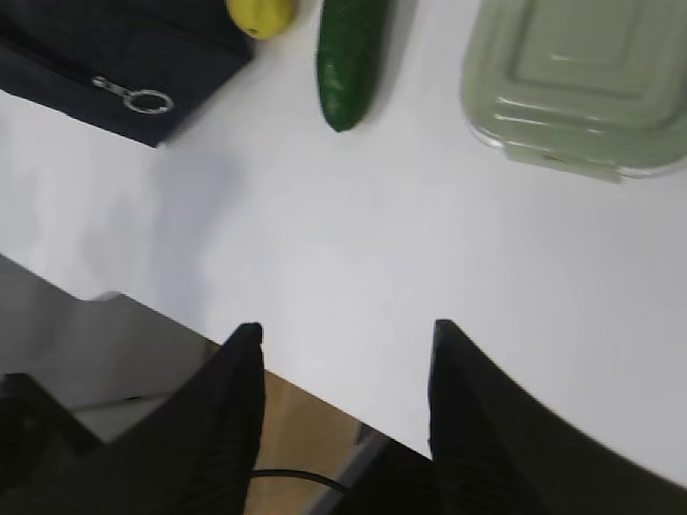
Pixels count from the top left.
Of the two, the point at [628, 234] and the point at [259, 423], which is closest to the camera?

Looks like the point at [259, 423].

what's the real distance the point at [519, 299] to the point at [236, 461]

Straight line: 21.1 centimeters.

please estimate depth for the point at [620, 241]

It's 25.0 centimeters away.

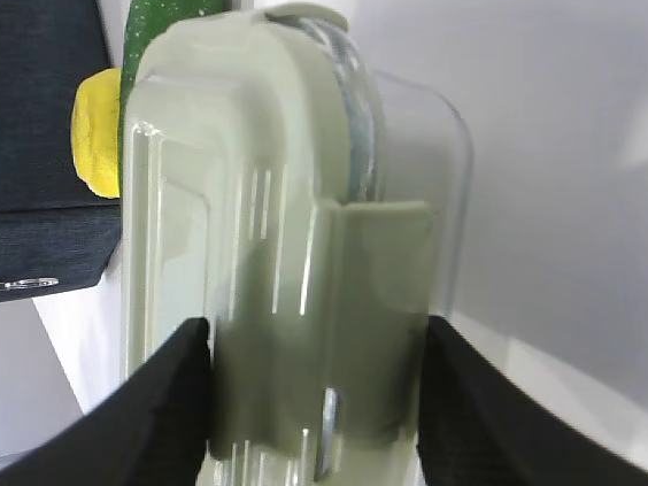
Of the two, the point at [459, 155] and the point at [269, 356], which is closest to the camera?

Looks like the point at [269, 356].

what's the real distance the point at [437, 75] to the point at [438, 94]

Straight line: 0.6 centimeters.

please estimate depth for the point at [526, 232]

It's 13.3 centimeters away.

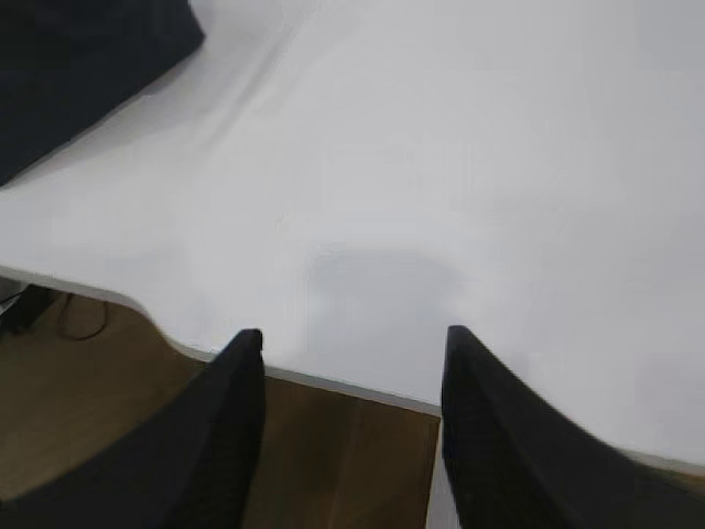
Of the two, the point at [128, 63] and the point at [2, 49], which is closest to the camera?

Looks like the point at [2, 49].

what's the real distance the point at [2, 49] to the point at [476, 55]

Straight line: 37.0 centimeters.

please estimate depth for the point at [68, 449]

It's 100.7 centimeters away.

